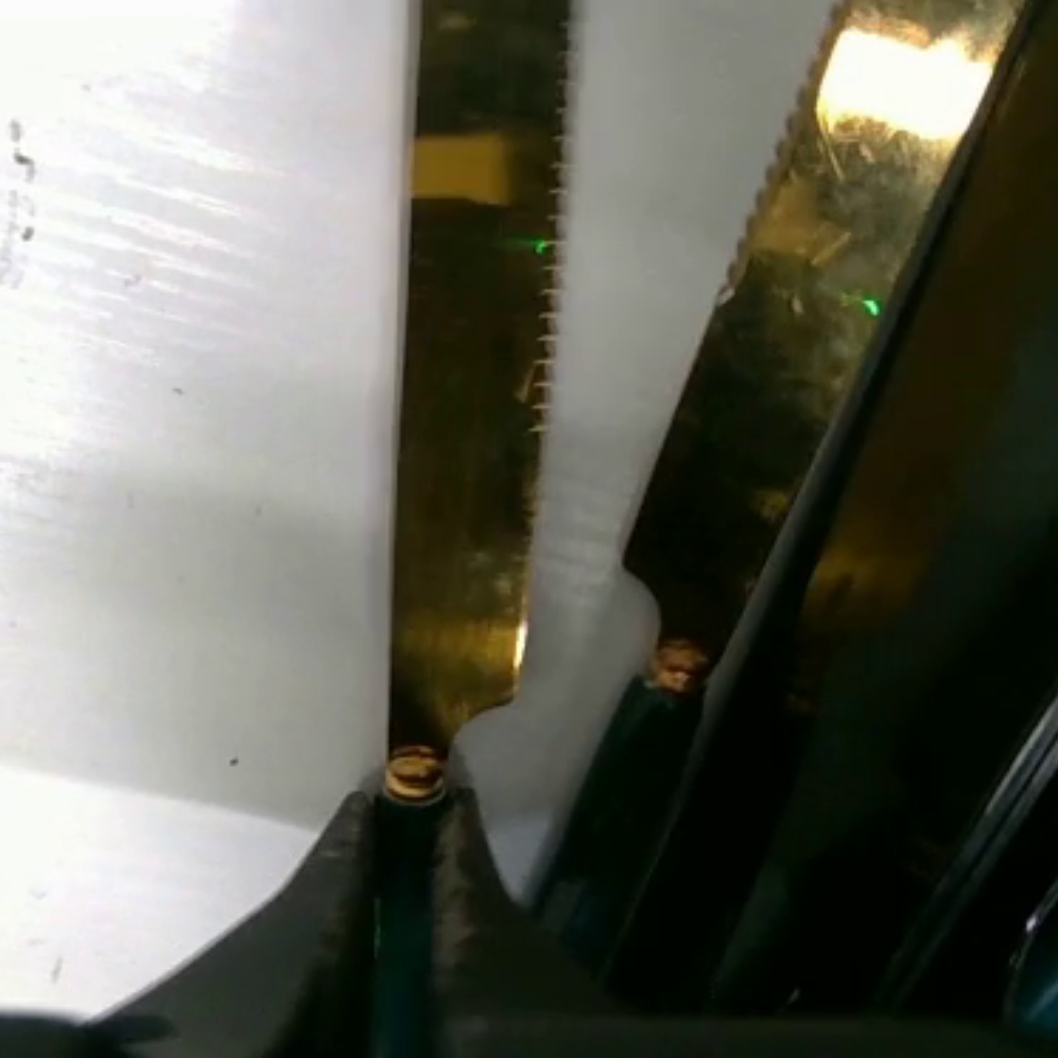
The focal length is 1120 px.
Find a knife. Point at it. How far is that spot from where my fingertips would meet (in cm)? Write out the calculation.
Where the fingertips would meet: at (408, 810), depth ≈ 14.9 cm
Knife: at (489, 143), depth ≈ 10.6 cm
Ahead = object depth - fingertip depth = 10.6 - 14.9 = -4.3 cm
Right of the fingertips ≈ 0.9 cm
Down from the fingertips ≈ -6.9 cm
Distance = √(ahead² + right² + down²) = √((-4.3)² + 0.9² + (-6.9)²) = 8.2 cm
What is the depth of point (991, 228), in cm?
11.2
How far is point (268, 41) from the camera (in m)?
0.101
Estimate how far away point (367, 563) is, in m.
0.130
